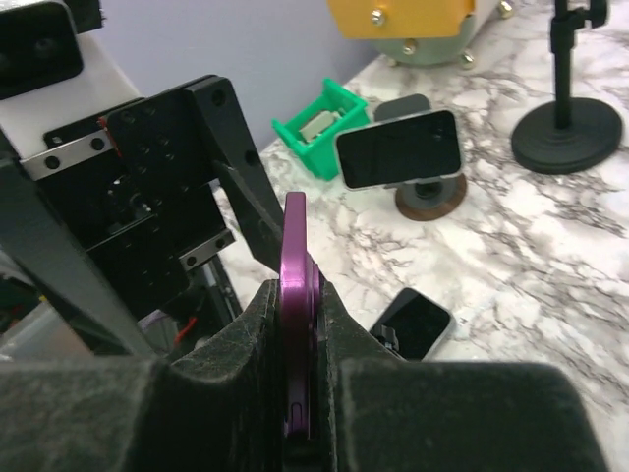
The camera is separated from the surface at column 293, row 426 by 11 centimeters.
Relative to the camera, the surface at column 135, row 143 sits at a depth of 17 centimeters.
The distance between the lens and the surface at column 267, row 345 is 9 centimeters.
Seen from the camera, the surface at column 424, row 63 lies at a depth of 63 centimeters.
The distance between the lens and the surface at column 17, row 50 is 14 centimeters.
The distance from the camera to the surface at column 566, row 180 comes out to 42 centimeters.
